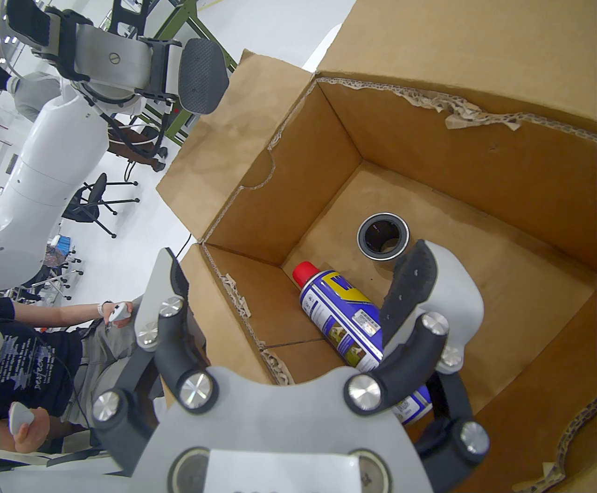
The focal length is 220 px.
Camera-to-spray can at (341,312) range?
around 231 mm

Range to the metal cylinder at (384,236)?
around 257 mm

Give me the range from the camera to the spot at (311,175).
around 309 mm

farther from camera: the spot at (247,32) or the spot at (294,113)?
the spot at (247,32)

Let me know the depth of the spot at (192,273).
around 244 mm

How far is the spray can at (341,312) from the metal cylinder at (384,236)?
around 101 mm

